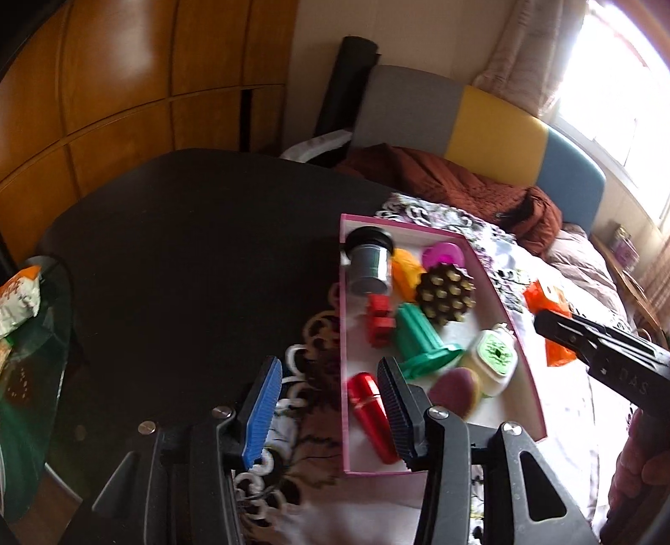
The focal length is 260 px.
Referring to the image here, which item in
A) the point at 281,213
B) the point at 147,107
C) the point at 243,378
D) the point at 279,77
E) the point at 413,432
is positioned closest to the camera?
the point at 413,432

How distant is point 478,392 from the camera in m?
0.135

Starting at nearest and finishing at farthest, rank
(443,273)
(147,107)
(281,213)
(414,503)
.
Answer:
(414,503), (443,273), (281,213), (147,107)

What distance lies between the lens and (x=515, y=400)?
0.637 feet

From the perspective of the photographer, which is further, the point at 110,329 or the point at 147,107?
the point at 147,107

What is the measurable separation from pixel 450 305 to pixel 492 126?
3.065 ft

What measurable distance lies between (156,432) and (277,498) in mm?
129

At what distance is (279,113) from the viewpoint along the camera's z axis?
4.029ft

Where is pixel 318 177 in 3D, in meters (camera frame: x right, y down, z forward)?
(-0.033, -0.194, 0.510)

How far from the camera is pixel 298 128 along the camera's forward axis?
133.0 centimetres

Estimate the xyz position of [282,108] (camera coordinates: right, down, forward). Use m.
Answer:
(-0.286, -0.920, 1.228)

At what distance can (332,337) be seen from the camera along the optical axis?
234 mm

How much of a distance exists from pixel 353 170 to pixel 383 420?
797 mm

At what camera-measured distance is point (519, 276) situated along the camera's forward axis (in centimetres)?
37.0

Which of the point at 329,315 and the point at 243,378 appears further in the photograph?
the point at 329,315

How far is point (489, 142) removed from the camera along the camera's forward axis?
78.2 cm

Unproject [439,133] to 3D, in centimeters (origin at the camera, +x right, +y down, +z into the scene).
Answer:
(40.1, -54.1, 84.6)

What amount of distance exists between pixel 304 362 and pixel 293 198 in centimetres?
29.8

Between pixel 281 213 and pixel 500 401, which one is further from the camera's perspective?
pixel 281 213

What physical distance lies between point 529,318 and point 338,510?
340 mm

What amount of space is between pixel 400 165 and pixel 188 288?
27.77 inches

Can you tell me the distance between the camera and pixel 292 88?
118.9 cm

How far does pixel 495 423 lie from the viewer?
178mm
